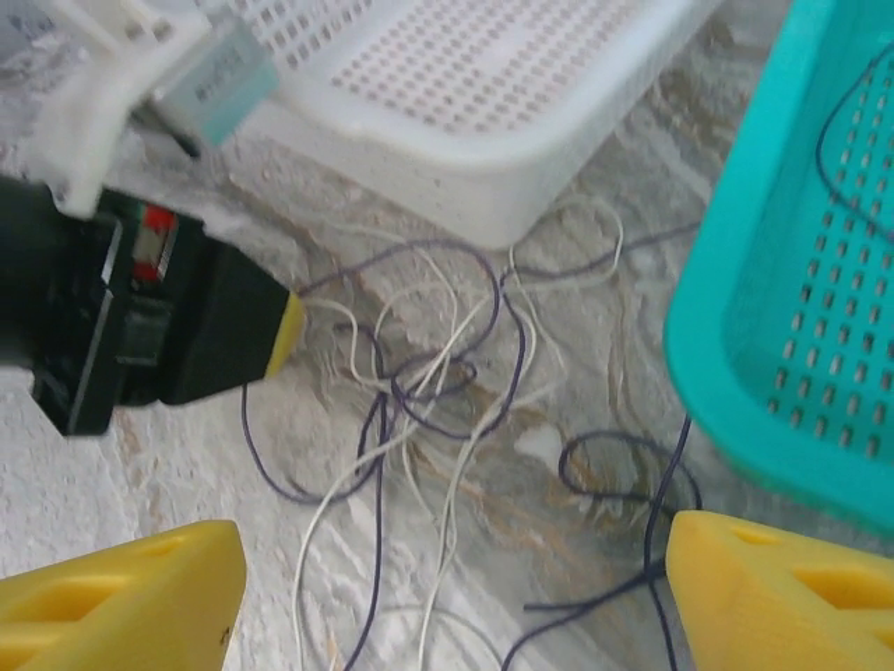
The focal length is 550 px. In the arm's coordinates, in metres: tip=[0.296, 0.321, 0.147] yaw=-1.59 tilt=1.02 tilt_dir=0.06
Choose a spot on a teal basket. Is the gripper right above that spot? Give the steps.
Teal basket: at (780, 334)
Going straight down, the gripper lands at: (503, 616)
Gap right in the image ≈ 0.126 m
Gap up in the image ≈ 0.101 m
Image right, in the arm's axes = (cos(yaw), sin(yaw)) = (cos(-1.59), sin(-1.59)) = (-0.019, -1.000)
Image up, in the arm's axes = (-sin(yaw), cos(yaw)) = (1.000, -0.019)
Move = gap right * image right + gap up * image up = 0.126 * (-0.019, -1.000) + 0.101 * (1.000, -0.019) = (0.099, -0.128) m
New position = tip + move = (0.296, 0.321) + (0.099, -0.128) = (0.395, 0.193) m
Length of the move = sqrt(0.099^2 + (-0.128)^2) = 0.162 m
Lined up (within 0.02 m)? 0.162 >= 0.02, so no
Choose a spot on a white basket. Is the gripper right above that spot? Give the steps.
White basket: at (464, 108)
Going straight down, the gripper lands at: (503, 616)
Gap right in the image ≈ -0.002 m
Gap up in the image ≈ 0.269 m
Image right, in the arm's axes = (cos(yaw), sin(yaw)) = (cos(-1.59), sin(-1.59)) = (-0.019, -1.000)
Image up, in the arm's axes = (-sin(yaw), cos(yaw)) = (1.000, -0.019)
Move = gap right * image right + gap up * image up = -0.002 * (-0.019, -1.000) + 0.269 * (1.000, -0.019) = (0.269, -0.003) m
New position = tip + move = (0.296, 0.321) + (0.269, -0.003) = (0.565, 0.318) m
Length of the move = sqrt(0.269^2 + (-0.003)^2) = 0.269 m
Lined up (within 0.02 m)? 0.269 >= 0.02, so no
